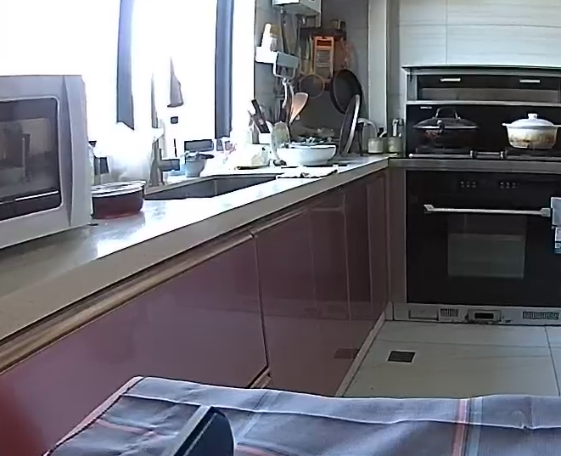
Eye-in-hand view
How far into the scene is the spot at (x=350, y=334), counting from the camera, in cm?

189.0 cm

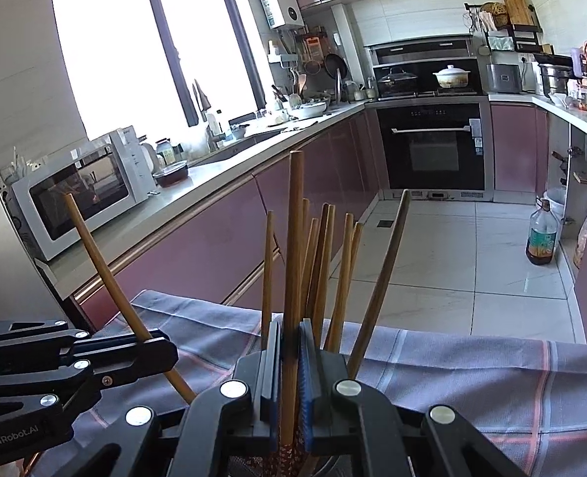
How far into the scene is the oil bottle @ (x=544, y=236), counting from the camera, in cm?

115.6 cm

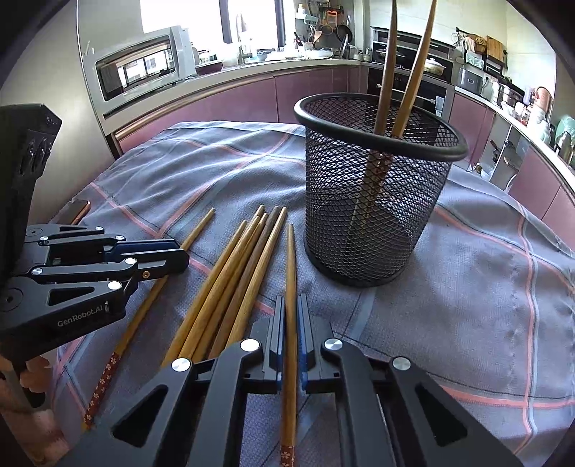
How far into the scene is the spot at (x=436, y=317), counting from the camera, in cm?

11.4 cm

